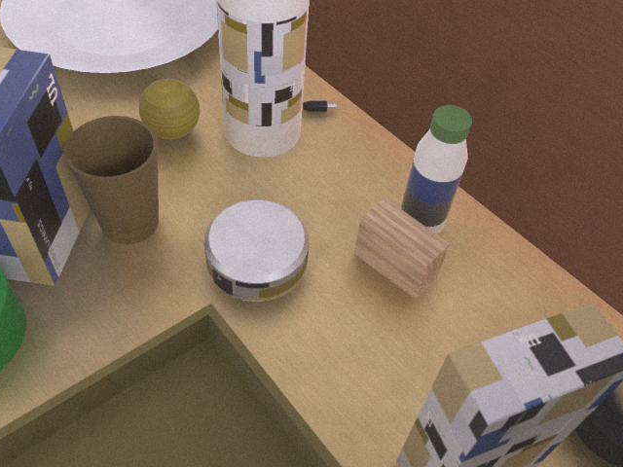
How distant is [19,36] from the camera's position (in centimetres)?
69.1

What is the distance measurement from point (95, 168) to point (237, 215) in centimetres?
12.2

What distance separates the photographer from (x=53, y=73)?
471 mm

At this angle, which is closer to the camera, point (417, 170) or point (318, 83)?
point (417, 170)

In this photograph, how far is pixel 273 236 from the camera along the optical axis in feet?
1.73

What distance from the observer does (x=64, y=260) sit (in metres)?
0.54

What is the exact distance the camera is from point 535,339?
336 mm

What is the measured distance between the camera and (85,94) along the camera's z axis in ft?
2.19

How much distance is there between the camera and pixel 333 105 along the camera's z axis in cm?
67.1

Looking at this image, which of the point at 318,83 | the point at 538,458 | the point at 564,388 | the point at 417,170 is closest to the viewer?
the point at 564,388

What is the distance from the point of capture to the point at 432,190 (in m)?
0.53

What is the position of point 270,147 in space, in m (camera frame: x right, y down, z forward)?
(-0.039, -0.082, 0.621)

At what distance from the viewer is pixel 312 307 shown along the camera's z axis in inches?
20.84

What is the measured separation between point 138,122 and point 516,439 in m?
0.36

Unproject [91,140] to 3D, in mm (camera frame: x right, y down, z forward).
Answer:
(-175, -74, 522)

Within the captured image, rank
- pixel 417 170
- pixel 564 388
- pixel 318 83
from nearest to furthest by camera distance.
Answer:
pixel 564 388, pixel 417 170, pixel 318 83

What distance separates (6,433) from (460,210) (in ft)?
1.34

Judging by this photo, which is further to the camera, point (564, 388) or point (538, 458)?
point (538, 458)

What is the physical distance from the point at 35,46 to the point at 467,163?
0.71 metres

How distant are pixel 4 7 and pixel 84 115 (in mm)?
181

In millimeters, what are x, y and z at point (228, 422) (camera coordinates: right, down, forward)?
(-59, 134, 463)

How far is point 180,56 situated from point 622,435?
534 millimetres
